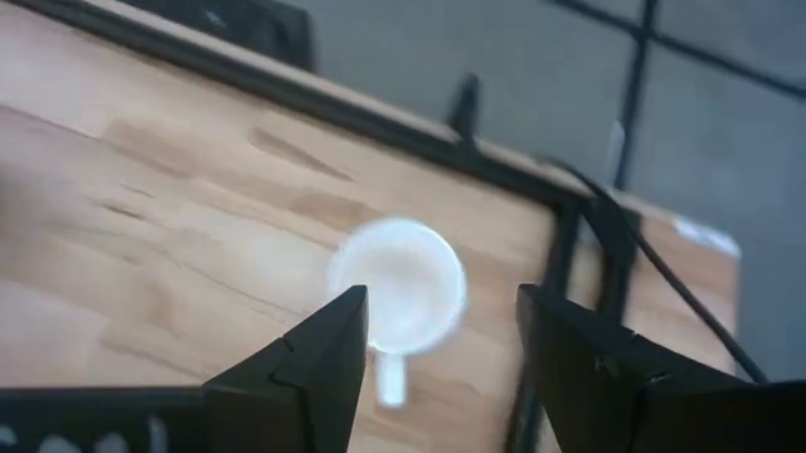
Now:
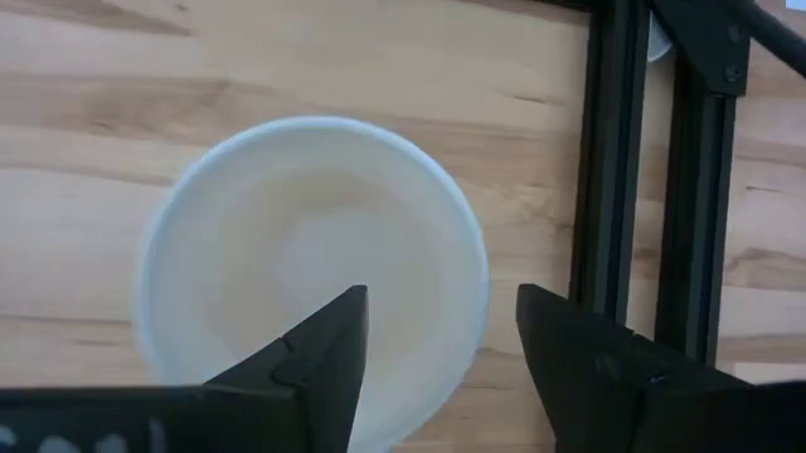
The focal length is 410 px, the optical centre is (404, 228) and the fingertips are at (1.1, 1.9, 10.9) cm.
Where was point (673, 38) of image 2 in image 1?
[596, 234]
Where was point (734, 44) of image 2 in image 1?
[629, 242]
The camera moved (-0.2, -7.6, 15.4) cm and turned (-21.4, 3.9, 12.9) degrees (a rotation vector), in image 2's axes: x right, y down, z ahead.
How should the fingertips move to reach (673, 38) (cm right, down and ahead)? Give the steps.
Match in image 1: (596, 234)
Lens distortion: small
Corrected for the turn = (596, 234) rotated by (21.4, -3.9, -12.9) degrees = (556, 34)
Shift in x = 556 - 673 = -117 px
Pixels from centre = 556 - 404 = 152 px
Depth = (focal length * move right - pixels from centre * move ahead) / shift = (410 * (-0.2) - 152 * 15.4) / (-117) = (-82 - 2340.8) / (-117) = -2422.8 / (-117) = 20.7 cm
Right of the camera ≈ 13.7 cm
Down from the camera ≈ -9.7 cm
Offset = (right, down, depth) - fingertips = (13.7, -9.7, 20.7) - (1.1, 1.9, 10.9) = (12.6, -11.6, 9.8) cm
Would closing now pinch that exact spot? no
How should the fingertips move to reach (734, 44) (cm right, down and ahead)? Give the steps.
Match in image 1: (629, 242)
Lens distortion: small
Corrected for the turn = (629, 242) rotated by (21.4, -3.9, -12.9) degrees = (590, 35)
Shift in x = 590 - 734 = -144 px
Pixels from centre = 590 - 404 = 186 px
Depth = (focal length * move right - pixels from centre * move ahead) / shift = (410 * (-0.2) - 186 * 15.4) / (-144) = (-82 - 2864.4) / (-144) = -2946.4 / (-144) = 20.5 cm
Right of the camera ≈ 16.7 cm
Down from the camera ≈ -9.3 cm
Offset = (right, down, depth) - fingertips = (16.7, -9.3, 20.5) - (1.1, 1.9, 10.9) = (15.6, -11.2, 9.6) cm
Would closing now pinch that exact spot? no
